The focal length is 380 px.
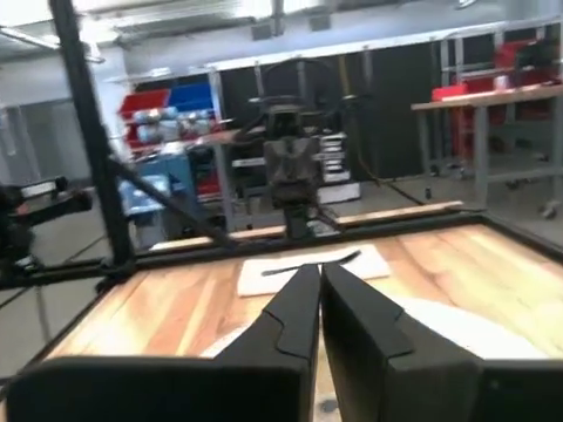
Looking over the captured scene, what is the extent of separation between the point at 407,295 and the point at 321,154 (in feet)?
0.833

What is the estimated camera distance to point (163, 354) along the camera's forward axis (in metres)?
0.463

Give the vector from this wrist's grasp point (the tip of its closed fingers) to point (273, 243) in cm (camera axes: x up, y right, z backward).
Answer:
(-4.6, -2.6, -65.9)

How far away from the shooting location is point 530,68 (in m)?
3.412

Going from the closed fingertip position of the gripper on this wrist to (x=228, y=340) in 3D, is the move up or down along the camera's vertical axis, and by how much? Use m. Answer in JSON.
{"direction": "down", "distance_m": 0.142}

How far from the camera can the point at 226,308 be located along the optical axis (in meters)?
0.557

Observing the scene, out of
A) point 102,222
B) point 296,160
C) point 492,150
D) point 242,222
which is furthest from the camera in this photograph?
point 492,150

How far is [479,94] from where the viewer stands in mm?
3094

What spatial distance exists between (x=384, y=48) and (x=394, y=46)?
123mm

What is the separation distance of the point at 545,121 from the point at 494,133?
1.797ft

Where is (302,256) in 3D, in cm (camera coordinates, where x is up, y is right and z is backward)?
(-8.5, 3.8, -71.7)

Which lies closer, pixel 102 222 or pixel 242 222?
pixel 102 222

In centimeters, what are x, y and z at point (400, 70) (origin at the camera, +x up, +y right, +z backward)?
(164.7, 139.7, -447.5)

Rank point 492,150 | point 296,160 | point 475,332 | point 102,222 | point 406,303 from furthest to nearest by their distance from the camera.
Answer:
point 492,150 > point 102,222 > point 296,160 > point 406,303 > point 475,332

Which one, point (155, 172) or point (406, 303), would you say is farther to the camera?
point (155, 172)

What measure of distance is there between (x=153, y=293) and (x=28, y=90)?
205.54 inches

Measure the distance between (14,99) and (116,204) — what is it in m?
5.102

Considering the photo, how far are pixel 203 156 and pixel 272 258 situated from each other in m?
2.332

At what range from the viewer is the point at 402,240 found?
72.5 cm

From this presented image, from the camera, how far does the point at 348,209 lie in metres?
3.598

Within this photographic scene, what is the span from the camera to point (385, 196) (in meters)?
3.953

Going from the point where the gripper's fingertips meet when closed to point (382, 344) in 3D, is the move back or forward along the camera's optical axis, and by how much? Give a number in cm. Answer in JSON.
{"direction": "back", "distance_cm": 4.7}

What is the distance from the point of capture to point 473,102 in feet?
9.166

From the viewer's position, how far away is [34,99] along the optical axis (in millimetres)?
4678

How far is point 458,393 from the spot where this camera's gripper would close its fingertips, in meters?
0.070

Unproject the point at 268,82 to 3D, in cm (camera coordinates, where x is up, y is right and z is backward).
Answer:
(150.7, -16.0, -448.0)
